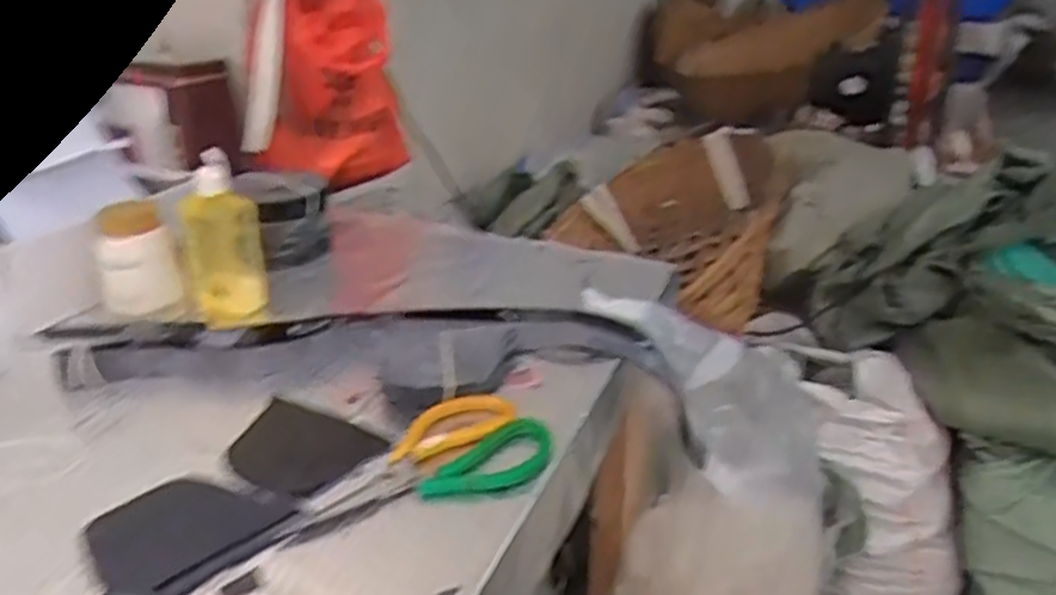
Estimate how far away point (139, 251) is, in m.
0.71
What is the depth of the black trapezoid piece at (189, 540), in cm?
51.0
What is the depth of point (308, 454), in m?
0.58
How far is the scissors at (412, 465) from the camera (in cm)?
54.7
